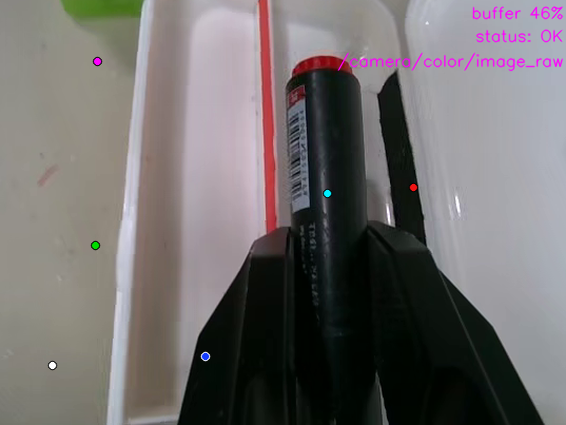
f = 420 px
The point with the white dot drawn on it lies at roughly 113 millimeters from the camera.
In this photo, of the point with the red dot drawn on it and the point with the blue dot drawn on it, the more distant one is the point with the red dot drawn on it.
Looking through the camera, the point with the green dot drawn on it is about 124 millimeters away.
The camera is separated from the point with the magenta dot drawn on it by 138 millimeters.
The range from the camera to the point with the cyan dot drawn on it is 91 millimeters.
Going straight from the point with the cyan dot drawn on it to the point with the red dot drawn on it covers 52 millimeters.
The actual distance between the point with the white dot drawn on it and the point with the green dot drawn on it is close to 34 millimeters.
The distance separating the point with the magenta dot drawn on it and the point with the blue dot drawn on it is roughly 116 millimeters.
